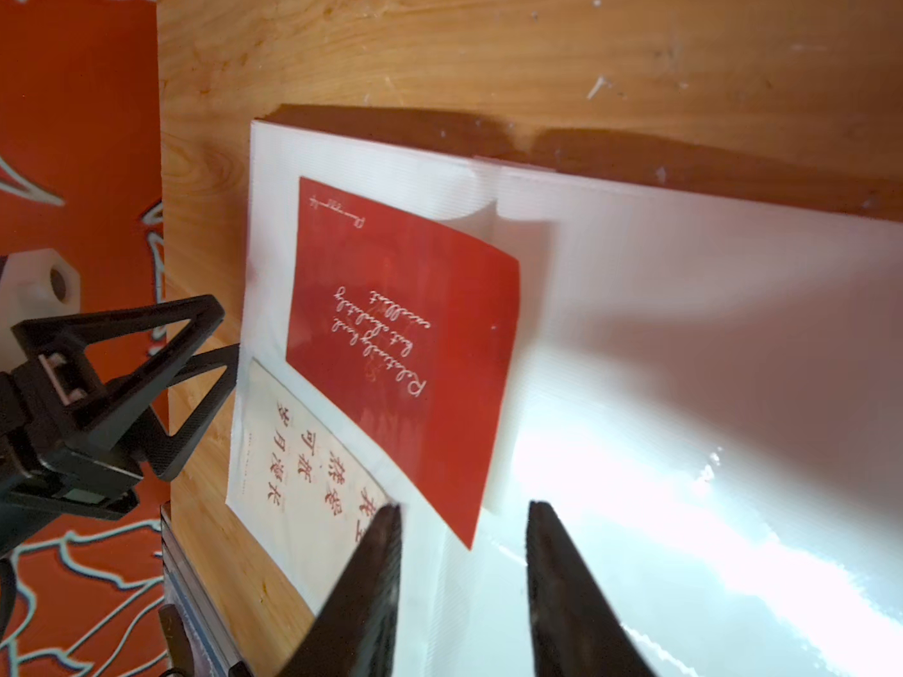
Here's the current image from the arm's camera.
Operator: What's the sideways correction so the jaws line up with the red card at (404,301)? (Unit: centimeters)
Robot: 2.6 centimeters left
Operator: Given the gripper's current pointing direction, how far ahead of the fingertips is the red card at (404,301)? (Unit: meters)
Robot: 0.087 meters
